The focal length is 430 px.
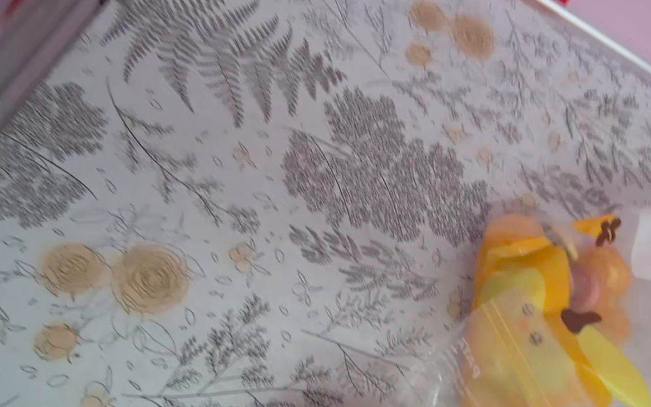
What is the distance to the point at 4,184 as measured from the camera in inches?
11.62

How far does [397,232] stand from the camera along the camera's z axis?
11.80 inches

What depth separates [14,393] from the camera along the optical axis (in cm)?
24.8

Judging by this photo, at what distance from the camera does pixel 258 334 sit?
266 mm

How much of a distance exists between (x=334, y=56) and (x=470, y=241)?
16.7cm

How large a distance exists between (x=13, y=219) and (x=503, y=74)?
1.160ft

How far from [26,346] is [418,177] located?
0.827 ft

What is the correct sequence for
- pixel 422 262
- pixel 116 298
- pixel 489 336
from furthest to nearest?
1. pixel 422 262
2. pixel 116 298
3. pixel 489 336

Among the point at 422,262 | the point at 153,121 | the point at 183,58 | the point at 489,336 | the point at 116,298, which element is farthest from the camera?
the point at 183,58

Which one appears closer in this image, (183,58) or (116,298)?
(116,298)

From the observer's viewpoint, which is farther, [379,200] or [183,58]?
[183,58]

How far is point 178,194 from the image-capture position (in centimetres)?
30.0

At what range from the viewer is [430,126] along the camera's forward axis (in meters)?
0.338

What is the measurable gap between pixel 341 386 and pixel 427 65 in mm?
245

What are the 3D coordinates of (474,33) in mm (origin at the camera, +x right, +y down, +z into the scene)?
(131, -135, 381)

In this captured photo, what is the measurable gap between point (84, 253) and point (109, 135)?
74 mm

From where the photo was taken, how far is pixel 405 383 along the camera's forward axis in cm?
25.7

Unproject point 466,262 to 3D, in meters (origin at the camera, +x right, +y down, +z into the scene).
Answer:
(0.101, 0.040, 0.294)

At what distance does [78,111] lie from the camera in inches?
12.52

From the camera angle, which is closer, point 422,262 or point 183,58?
point 422,262

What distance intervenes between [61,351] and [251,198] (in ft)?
0.431

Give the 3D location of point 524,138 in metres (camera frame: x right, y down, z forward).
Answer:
(0.165, -0.051, 0.343)

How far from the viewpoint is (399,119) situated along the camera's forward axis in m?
0.337
